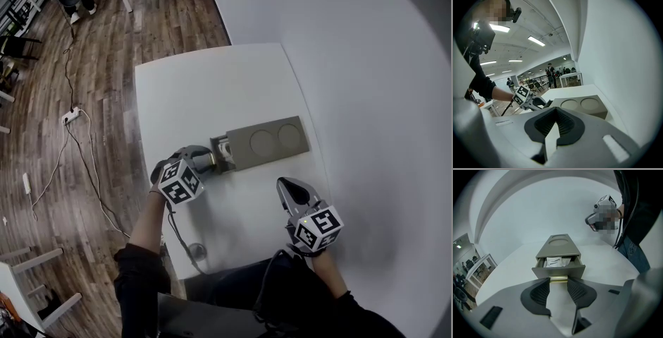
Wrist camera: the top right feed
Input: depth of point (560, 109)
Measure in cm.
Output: 8.7 cm
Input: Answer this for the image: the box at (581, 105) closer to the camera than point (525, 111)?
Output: yes
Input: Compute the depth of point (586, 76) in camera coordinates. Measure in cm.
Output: 96.0 cm
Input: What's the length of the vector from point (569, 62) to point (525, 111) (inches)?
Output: 198.0 in
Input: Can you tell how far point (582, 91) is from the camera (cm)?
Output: 43.1 cm
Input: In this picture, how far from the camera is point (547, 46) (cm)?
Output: 357.7 cm
